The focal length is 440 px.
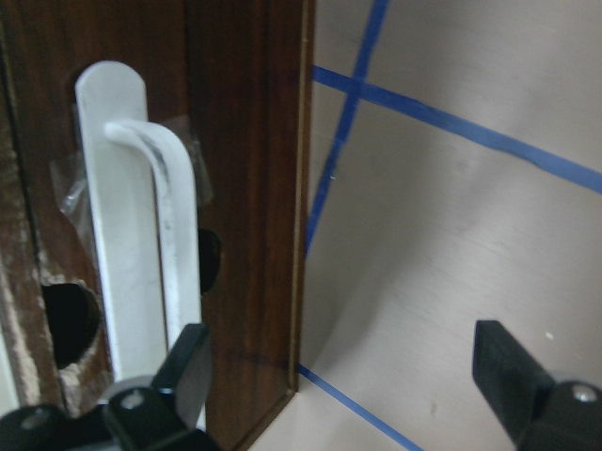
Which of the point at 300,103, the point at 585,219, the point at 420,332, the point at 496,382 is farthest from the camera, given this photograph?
the point at 420,332

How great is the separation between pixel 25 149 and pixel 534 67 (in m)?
0.23

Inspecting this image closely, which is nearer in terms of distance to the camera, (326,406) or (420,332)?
(420,332)

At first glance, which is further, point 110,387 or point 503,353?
point 110,387

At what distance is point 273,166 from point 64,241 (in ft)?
0.45

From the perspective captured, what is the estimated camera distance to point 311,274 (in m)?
0.34

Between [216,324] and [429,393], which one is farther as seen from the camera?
[429,393]

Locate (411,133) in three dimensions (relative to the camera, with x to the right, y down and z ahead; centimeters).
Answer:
(6.3, -5.5, 26.9)

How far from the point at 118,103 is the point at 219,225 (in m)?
0.09

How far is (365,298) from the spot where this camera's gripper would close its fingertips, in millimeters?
167

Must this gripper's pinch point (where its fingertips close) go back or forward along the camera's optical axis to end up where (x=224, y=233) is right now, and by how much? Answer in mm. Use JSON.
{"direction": "forward", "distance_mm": 88}

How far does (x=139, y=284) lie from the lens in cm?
19.2

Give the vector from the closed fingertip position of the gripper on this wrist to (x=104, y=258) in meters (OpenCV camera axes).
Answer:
(-0.092, -0.025, 0.014)

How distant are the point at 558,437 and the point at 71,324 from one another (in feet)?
0.56

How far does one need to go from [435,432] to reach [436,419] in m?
0.01

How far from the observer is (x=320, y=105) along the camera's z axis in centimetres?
29.4

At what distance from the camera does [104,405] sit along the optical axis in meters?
0.10

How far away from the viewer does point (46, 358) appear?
16.6 cm

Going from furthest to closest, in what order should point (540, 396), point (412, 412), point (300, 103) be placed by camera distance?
point (412, 412)
point (300, 103)
point (540, 396)

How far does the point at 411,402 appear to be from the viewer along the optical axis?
32.9 cm

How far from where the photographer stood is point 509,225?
25.6 centimetres

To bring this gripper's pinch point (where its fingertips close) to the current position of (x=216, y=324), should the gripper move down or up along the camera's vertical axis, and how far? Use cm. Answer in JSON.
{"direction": "down", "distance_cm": 2.1}

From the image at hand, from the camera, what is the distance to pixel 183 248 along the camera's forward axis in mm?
168

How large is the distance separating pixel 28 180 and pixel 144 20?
7.6 cm

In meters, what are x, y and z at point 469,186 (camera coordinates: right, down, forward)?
(0.096, -0.022, 0.261)

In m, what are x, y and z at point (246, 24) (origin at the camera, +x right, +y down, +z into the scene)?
(-0.032, -0.102, 0.225)

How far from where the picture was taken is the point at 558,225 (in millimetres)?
243
